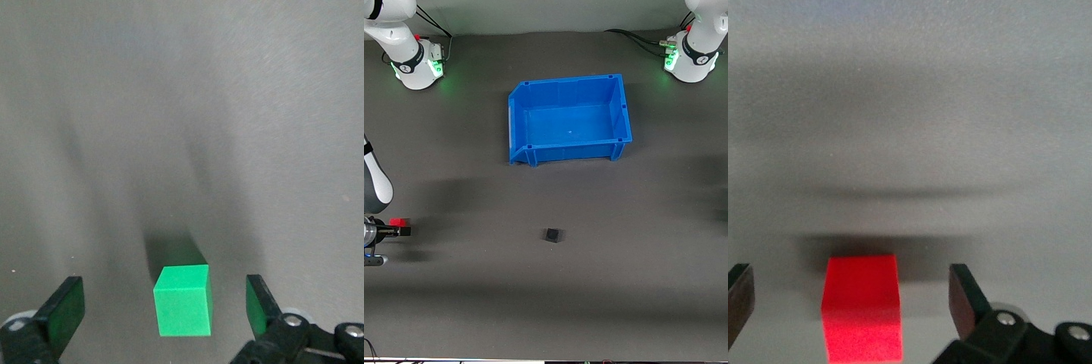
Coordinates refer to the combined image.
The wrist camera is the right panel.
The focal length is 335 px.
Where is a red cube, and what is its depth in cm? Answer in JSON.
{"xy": [862, 309], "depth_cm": 13.4}
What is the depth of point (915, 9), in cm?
13.0
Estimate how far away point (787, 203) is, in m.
0.157
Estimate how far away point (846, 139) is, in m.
0.147
